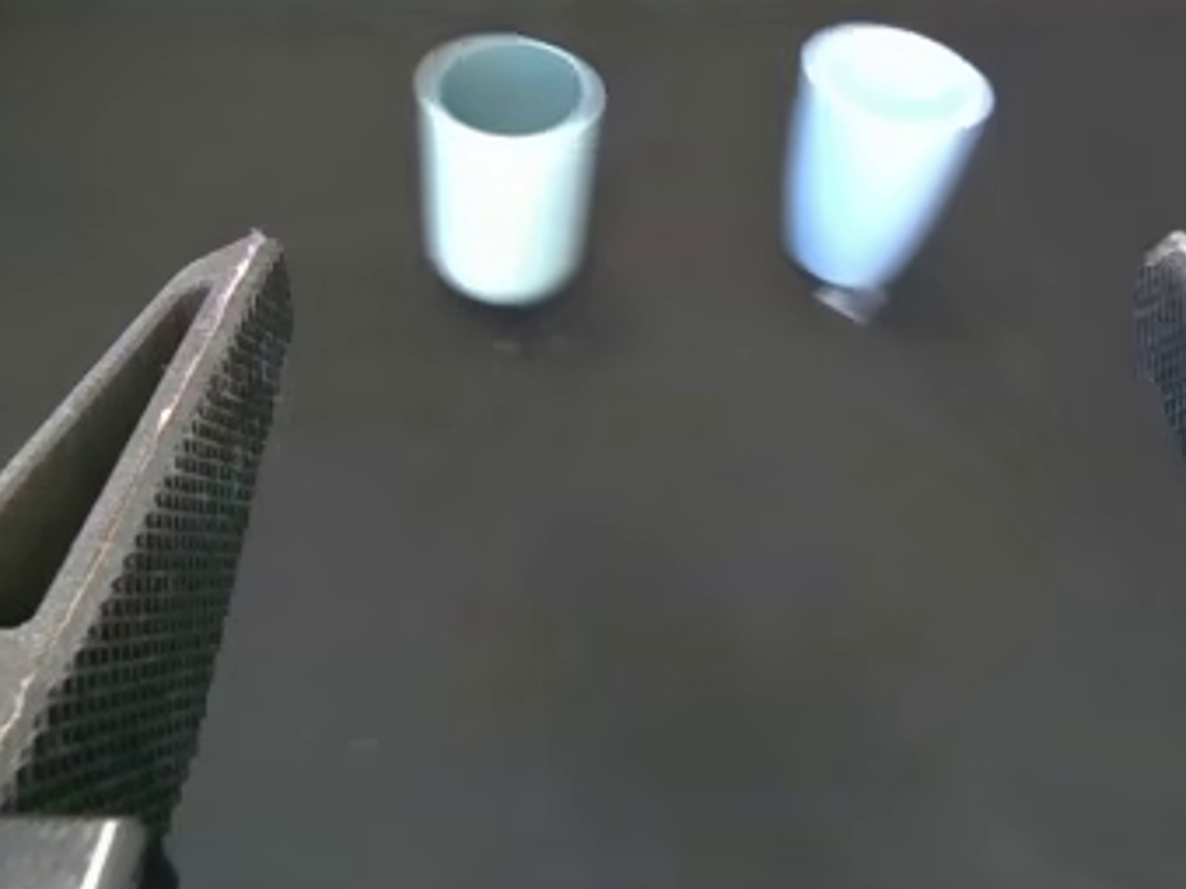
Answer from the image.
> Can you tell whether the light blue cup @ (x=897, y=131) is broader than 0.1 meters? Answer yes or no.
No.
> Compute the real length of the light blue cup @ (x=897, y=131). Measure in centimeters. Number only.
11.8
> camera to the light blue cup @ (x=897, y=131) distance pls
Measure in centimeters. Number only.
46.3
